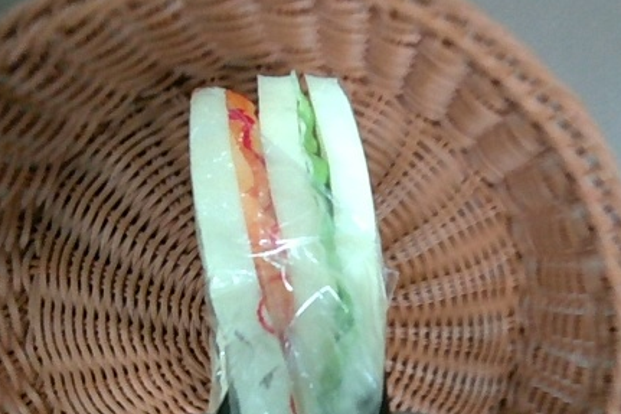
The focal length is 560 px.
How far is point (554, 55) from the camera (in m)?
0.252
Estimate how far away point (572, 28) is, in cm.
25.1
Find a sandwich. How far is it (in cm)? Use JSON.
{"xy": [293, 282], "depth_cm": 13.5}
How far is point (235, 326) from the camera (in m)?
0.131
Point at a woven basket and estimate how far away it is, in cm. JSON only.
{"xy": [502, 179], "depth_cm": 23.4}
